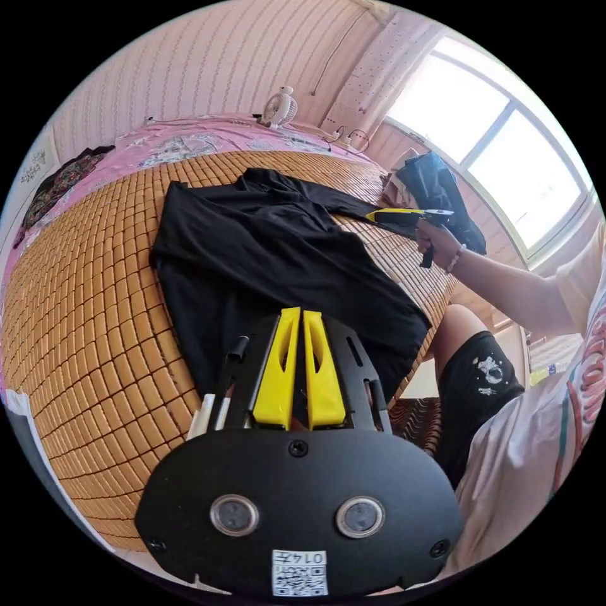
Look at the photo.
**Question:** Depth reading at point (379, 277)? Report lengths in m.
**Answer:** 0.352

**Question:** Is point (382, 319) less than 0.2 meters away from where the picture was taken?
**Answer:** no

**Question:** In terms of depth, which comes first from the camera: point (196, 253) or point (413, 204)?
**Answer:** point (196, 253)

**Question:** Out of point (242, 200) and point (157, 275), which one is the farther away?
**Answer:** point (242, 200)

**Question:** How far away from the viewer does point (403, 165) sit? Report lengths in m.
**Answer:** 0.488

